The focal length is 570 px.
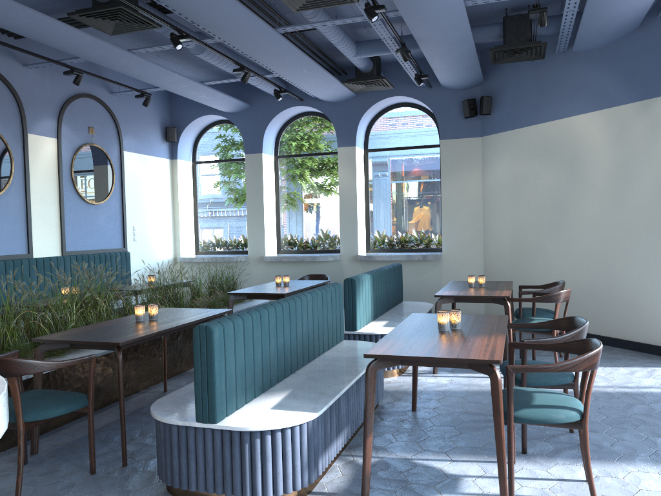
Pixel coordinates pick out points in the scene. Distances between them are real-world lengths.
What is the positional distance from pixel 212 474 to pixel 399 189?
6.83 meters

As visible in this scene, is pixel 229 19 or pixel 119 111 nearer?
pixel 229 19

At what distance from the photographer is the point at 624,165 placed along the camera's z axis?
627 cm

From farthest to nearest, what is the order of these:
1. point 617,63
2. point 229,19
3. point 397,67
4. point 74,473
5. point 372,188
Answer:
point 372,188
point 397,67
point 617,63
point 229,19
point 74,473

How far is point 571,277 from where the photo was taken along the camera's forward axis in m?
6.95

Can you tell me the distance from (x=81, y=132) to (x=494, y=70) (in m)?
5.79

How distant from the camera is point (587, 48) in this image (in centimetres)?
657

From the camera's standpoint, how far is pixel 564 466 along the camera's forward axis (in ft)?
10.9

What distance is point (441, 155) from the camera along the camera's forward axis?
8469 mm

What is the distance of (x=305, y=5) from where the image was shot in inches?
199

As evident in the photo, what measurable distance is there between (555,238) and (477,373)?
2.57 metres

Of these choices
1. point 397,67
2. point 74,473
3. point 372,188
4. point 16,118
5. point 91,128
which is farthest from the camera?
point 372,188

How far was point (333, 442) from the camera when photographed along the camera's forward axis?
3340 mm

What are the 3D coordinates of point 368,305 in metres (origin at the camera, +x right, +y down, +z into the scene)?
(0.38, 0.57, 5.72)

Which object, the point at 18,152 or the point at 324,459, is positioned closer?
the point at 324,459

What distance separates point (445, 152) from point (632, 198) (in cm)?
288

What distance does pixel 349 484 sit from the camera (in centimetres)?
317

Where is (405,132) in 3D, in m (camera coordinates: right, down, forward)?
(1.20, -1.84, 9.12)

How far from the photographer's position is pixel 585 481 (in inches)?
123

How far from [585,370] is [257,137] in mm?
7411

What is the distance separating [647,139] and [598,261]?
1.45 metres

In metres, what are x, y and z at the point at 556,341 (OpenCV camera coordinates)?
(1.37, 0.57, 3.49)
